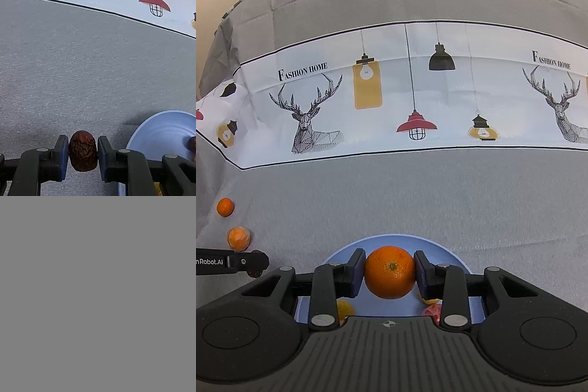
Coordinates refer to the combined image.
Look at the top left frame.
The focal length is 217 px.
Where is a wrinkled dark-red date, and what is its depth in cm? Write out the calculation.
Location: (82, 150)
Edges: (79, 130), (86, 172)
Size in the image = √((86 − 79)² + (172 − 130)²) = 43 px
Real size ≈ 2.9 cm
Distance from the camera = focal length × real size ÷ size in the image = 217 × 2.9 ÷ 43 = 14.6 cm
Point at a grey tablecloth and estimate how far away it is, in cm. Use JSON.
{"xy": [61, 68], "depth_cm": 28.1}
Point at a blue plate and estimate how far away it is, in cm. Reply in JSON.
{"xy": [160, 132], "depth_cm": 26.7}
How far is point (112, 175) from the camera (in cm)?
10.0
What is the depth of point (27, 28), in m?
0.30
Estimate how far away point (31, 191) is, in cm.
6.7
